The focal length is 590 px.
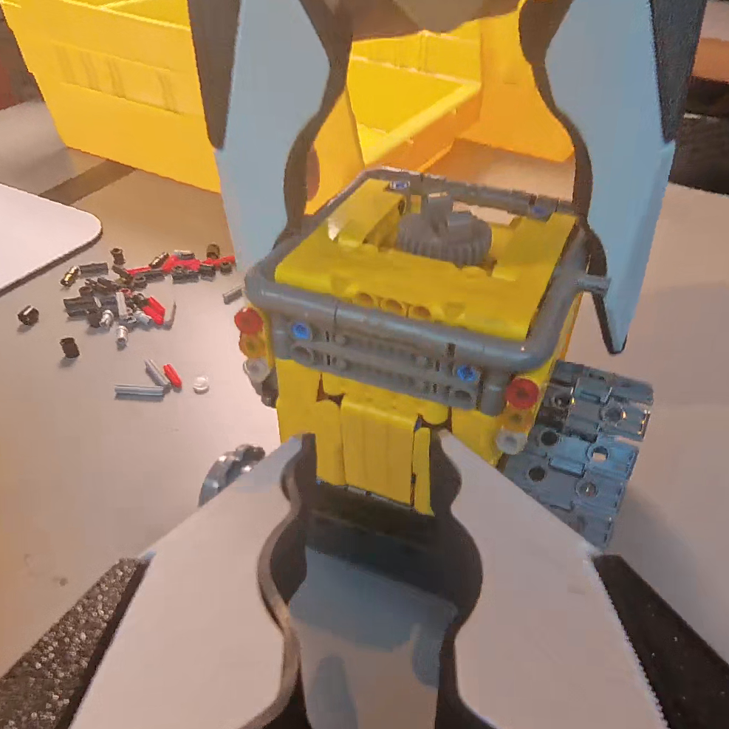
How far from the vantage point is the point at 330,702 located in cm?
17.9

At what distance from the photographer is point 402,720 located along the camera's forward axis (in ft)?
0.572

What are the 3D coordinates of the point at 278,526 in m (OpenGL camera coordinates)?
(-0.015, -0.028, -0.099)

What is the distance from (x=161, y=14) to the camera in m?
0.604

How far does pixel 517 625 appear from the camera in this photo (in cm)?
7.6

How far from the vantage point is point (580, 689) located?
0.215 ft

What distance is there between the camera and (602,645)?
2.84 inches

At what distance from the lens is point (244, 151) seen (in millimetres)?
182

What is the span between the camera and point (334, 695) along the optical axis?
18.1 centimetres

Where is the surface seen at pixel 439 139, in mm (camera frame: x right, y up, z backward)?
(59, 157, -494)

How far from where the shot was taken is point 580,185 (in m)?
0.182
